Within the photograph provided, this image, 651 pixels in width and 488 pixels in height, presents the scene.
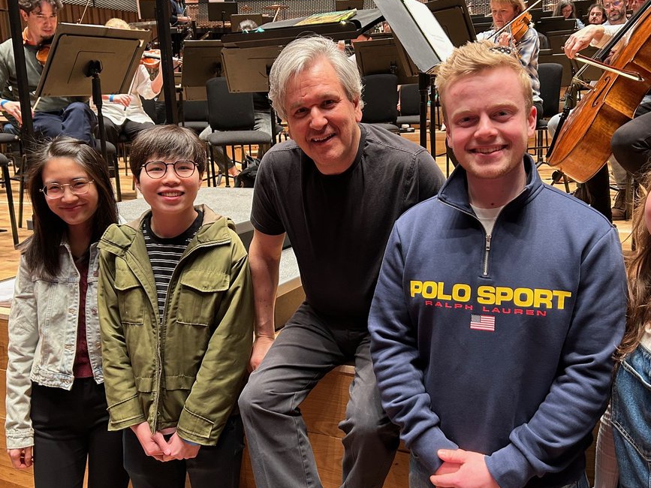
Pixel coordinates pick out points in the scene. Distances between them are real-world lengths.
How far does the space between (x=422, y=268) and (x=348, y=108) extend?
0.41 m

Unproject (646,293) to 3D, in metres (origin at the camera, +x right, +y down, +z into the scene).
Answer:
(0.56, 0.09, 1.13)

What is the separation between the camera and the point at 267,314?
163cm

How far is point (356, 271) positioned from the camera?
1.44m

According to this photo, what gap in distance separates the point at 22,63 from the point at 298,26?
1414mm

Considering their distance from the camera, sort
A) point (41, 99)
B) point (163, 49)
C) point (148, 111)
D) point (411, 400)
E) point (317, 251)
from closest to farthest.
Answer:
point (411, 400) < point (317, 251) < point (163, 49) < point (41, 99) < point (148, 111)

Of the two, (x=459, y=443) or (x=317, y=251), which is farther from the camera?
(x=317, y=251)

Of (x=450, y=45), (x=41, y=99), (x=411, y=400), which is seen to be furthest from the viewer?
(x=41, y=99)

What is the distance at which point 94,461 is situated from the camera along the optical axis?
1709 millimetres

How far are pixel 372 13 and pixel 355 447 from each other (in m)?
2.05

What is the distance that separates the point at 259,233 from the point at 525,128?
0.69m

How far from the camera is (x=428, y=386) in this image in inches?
46.5

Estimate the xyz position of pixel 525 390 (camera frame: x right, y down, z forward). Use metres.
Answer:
(0.34, 0.25, 1.11)

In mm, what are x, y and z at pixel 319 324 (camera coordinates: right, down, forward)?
(-14, 191, 1544)

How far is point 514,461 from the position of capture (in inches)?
41.7

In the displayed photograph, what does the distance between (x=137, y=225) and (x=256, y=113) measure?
3.47m

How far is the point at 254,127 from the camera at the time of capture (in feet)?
15.2

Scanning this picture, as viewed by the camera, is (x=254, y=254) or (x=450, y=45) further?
(x=450, y=45)

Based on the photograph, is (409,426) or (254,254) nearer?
(409,426)

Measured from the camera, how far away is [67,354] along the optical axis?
166cm

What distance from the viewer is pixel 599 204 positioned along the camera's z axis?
2427mm

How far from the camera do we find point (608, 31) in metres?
2.79

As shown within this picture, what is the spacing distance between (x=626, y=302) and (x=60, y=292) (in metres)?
1.32
